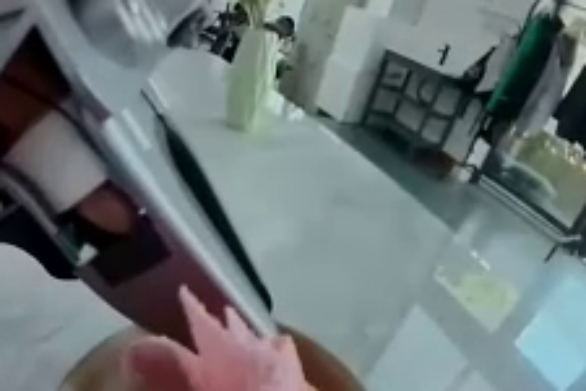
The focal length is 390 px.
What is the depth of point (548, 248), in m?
2.307
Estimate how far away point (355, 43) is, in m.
3.292
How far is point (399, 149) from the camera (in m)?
3.184
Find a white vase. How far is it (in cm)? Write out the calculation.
Location: (256, 56)
Opposite edges: (242, 128), (259, 28)
Span in the image = √((259 − 242)² + (128 − 28)²) = 101 px
Physical span ≈ 11.9 cm
Depth = focal length × physical span / span in the image = 390 × 11.9 / 101 = 46.0 cm
